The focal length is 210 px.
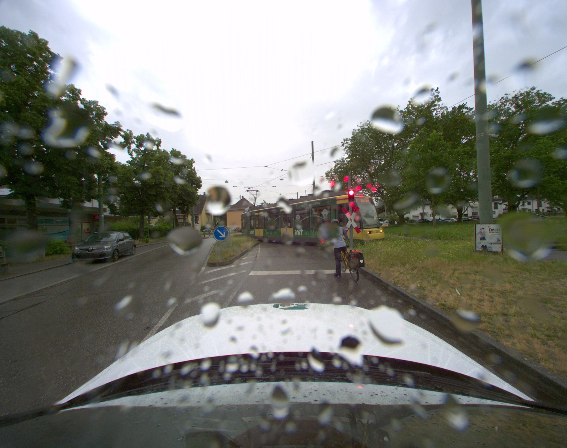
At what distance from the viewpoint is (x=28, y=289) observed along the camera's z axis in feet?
20.1

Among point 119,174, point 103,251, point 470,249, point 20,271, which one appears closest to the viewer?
point 470,249

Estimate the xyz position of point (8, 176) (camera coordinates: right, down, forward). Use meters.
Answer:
(-15.69, -2.57, 11.94)

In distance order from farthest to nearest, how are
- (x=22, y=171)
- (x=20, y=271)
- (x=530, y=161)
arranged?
1. (x=530, y=161)
2. (x=22, y=171)
3. (x=20, y=271)

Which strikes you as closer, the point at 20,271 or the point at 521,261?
the point at 521,261

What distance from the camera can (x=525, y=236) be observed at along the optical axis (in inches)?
426

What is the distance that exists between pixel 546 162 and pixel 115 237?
36.8m

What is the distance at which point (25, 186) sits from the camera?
12.4 meters

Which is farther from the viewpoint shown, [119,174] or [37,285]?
[119,174]

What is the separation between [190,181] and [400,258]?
2936 centimetres

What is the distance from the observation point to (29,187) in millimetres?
12470

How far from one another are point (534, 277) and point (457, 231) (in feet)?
34.8

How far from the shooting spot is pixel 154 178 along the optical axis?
71.9 ft

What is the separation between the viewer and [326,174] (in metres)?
10.1

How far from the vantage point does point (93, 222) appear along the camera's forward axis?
23.1 meters

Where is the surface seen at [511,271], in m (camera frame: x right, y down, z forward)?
(5.33, 1.15, 5.05)

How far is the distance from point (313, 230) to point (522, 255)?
910cm

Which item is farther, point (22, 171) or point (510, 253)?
point (22, 171)

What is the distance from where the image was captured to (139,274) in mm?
7505

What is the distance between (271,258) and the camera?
9265 mm

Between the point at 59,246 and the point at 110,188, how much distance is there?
34.0 feet

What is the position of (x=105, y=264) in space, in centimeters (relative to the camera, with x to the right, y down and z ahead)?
(-880, 199, 1024)

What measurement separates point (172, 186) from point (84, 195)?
8.77m
